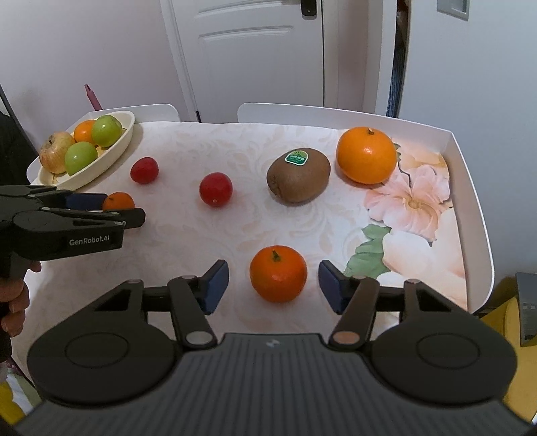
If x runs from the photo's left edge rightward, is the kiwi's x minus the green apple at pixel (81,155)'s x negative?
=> no
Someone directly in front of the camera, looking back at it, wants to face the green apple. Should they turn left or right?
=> right
